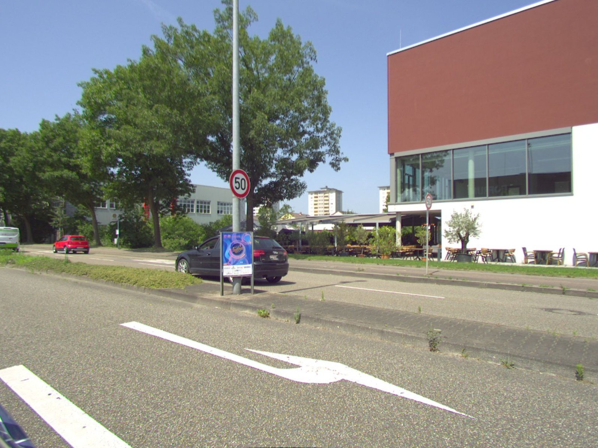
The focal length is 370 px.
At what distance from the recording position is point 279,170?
22.3 meters

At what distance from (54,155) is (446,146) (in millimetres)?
35694

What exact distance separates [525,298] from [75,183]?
38.9 metres

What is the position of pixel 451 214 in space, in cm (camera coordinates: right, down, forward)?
(968, -58, 2398)

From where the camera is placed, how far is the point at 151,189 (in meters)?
31.8

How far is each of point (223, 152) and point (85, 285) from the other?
1460 cm

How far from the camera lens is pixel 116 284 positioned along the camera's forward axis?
9.54 m

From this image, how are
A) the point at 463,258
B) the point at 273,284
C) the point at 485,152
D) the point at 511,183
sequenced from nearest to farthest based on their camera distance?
the point at 273,284 → the point at 463,258 → the point at 485,152 → the point at 511,183

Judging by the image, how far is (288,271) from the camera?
9.38 m

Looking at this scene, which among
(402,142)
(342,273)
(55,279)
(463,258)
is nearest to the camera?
(55,279)

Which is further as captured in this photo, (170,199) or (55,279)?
(170,199)

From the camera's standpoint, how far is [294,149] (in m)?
21.0

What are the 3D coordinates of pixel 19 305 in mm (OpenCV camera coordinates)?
(-5634, 1594, 7359)

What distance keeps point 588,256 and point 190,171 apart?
2892 cm

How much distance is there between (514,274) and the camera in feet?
46.7

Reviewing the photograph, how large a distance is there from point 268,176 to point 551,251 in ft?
53.9

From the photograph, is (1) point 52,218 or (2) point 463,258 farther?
(1) point 52,218

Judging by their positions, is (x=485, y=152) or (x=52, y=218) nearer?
(x=485, y=152)

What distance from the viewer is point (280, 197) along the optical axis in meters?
25.8

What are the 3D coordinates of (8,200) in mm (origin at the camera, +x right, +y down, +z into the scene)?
(-38924, -3109, 48831)

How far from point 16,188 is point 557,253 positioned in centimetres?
6399

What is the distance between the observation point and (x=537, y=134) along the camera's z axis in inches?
831

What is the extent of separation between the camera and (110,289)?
9252 millimetres
